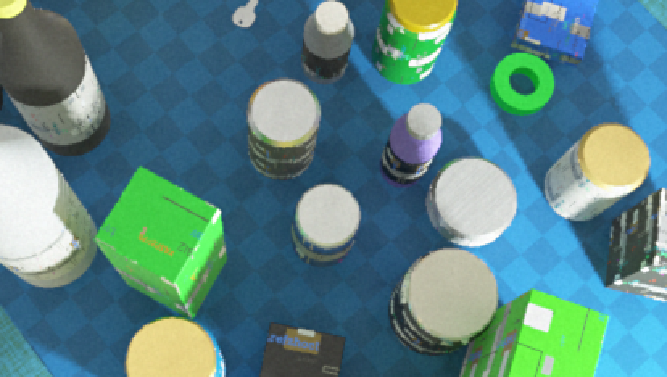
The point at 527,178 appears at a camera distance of 102.7 centimetres.
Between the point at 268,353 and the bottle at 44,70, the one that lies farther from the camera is the point at 268,353.
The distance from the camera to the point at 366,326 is 97.7 centimetres.
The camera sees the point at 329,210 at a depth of 90.1 centimetres.
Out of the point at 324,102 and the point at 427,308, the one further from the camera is the point at 324,102.
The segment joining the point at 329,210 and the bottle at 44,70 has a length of 27.6 centimetres.
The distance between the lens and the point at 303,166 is 98.6 centimetres.
